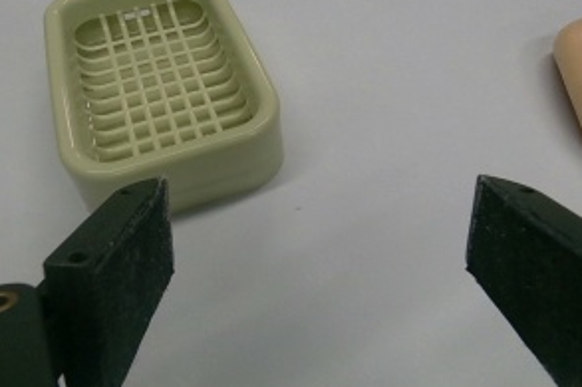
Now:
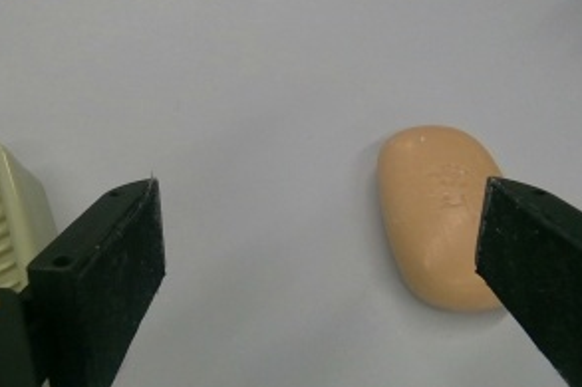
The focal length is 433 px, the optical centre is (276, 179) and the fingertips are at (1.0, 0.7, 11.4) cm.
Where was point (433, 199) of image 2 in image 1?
out of view
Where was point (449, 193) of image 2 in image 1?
out of view
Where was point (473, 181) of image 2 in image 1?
out of view
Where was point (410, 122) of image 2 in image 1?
[581, 13]
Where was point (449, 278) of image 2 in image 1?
out of view
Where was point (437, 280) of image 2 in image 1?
out of view
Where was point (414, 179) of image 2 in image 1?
out of view
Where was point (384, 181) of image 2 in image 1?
[567, 56]
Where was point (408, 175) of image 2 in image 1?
out of view
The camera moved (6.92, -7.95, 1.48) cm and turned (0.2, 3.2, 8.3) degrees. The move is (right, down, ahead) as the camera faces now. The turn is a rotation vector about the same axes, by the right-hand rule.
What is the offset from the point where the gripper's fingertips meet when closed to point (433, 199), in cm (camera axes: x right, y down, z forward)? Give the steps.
Same point in image 1: out of view, so can't triangulate
Depth ≈ 18.3 cm
Right of the camera = (x − centre x) × depth / focal length = (433 − 276) × 18.3 / 433 = 6.6 cm
Down from the camera = (y − centre y) × depth / focal length = (199 − 179) × 18.3 / 433 = 0.8 cm
Offset = (right, down, depth) − fingertips = (6.6, 0.8, 18.3) − (1.0, 0.7, 11.4) = (5.6, 0.1, 6.9) cm
Between the fingers? no
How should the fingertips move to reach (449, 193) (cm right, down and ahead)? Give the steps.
Same point in image 1: out of view, so can't triangulate
Depth ≈ 18.4 cm
Right of the camera = (x − centre x) × depth / focal length = (449 − 276) × 18.4 / 433 = 7.4 cm
Down from the camera = (y − centre y) × depth / focal length = (193 − 179) × 18.4 / 433 = 0.6 cm
Offset = (right, down, depth) − fingertips = (7.4, 0.6, 18.4) − (1.0, 0.7, 11.4) = (6.4, -0.1, 7.0) cm
Between the fingers? no
